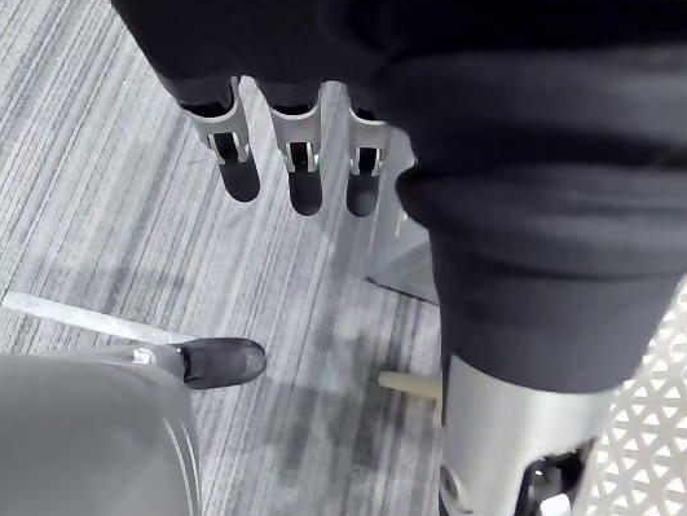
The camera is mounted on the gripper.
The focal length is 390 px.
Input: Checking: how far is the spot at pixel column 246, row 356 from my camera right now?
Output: Its depth is about 563 mm.
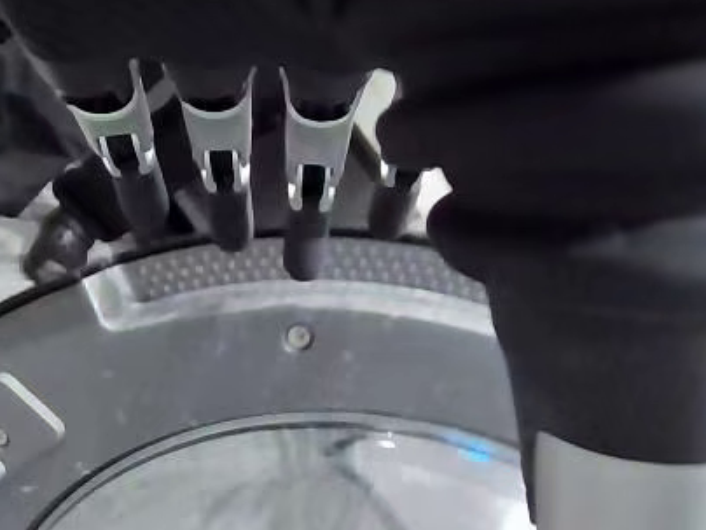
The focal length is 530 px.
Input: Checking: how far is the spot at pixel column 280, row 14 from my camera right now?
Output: Its depth is about 69 mm.
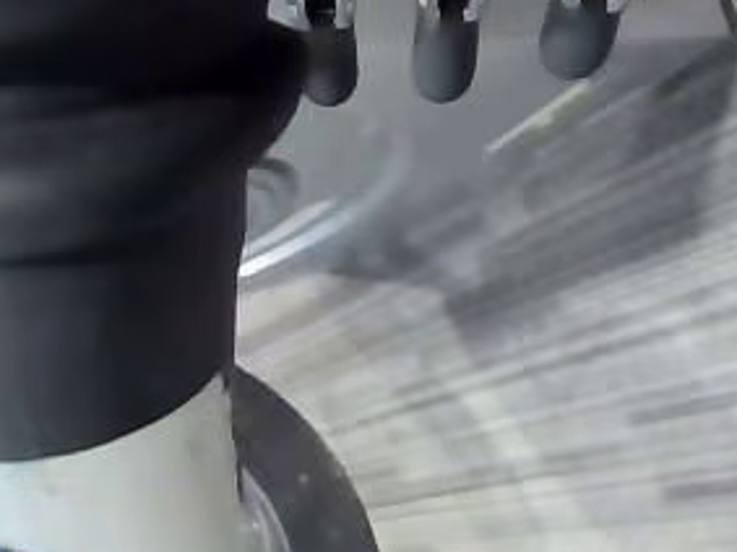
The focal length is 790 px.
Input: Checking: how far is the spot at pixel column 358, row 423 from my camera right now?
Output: Its depth is about 999 mm.
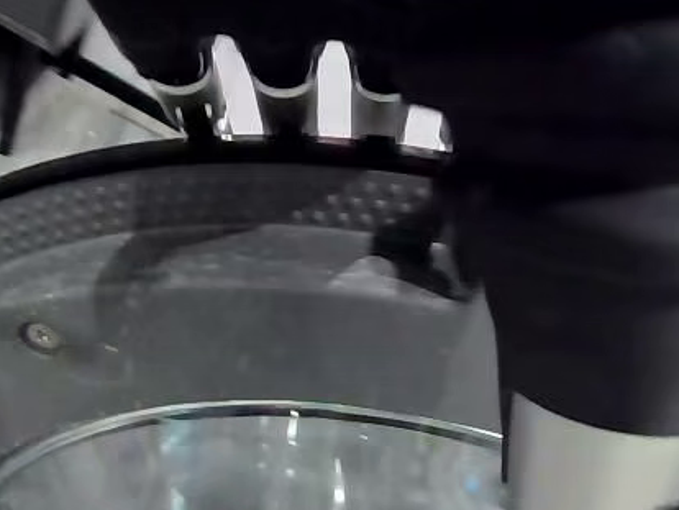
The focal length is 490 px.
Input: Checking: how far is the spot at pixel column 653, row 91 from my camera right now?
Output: Its depth is about 44 mm.
